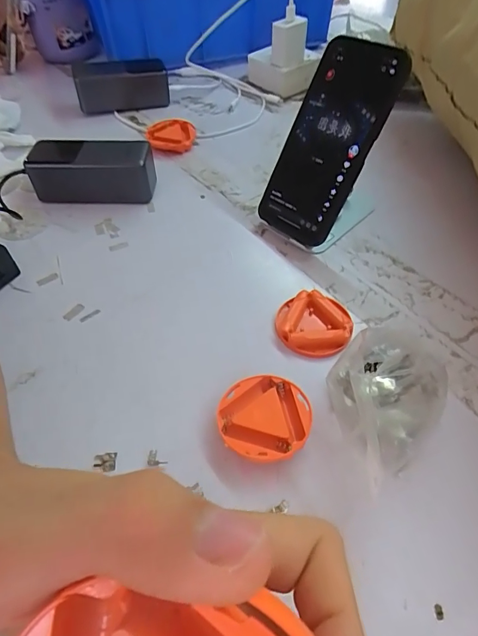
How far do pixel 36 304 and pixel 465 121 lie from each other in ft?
1.46

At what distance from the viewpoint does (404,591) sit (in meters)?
0.23

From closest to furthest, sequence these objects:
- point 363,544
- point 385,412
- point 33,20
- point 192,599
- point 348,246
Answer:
point 192,599, point 363,544, point 385,412, point 348,246, point 33,20

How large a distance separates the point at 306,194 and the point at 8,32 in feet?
1.96

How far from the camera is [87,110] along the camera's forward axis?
1.936 ft

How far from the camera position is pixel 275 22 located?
617mm

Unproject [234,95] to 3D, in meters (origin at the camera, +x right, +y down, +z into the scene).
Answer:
(-0.007, -0.357, 0.655)

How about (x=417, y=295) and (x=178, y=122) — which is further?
(x=178, y=122)

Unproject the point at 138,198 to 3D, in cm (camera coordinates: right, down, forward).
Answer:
(-11.3, -13.5, 46.0)

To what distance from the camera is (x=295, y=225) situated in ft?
1.34

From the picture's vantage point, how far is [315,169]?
1.280 feet

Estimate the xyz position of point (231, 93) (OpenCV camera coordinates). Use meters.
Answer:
(-0.013, -0.360, 0.653)

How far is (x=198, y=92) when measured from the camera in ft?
2.09

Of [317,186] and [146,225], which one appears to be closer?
[317,186]

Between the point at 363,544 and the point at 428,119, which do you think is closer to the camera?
the point at 363,544

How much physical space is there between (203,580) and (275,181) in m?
0.40

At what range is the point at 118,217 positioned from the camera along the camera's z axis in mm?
448

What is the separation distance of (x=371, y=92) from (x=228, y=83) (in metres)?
0.37

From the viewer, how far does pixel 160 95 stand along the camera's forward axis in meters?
0.60

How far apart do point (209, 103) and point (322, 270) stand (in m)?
0.39

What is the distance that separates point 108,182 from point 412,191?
13.77 inches

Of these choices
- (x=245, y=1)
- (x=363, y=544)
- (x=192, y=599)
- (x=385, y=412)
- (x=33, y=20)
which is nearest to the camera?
(x=192, y=599)

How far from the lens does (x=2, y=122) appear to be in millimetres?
526
